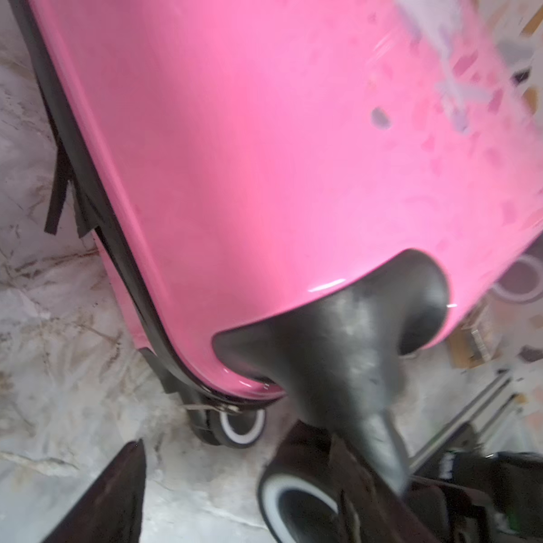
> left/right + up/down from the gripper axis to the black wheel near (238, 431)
0.2 cm left, 12.5 cm down
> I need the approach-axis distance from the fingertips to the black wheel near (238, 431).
10.7 cm
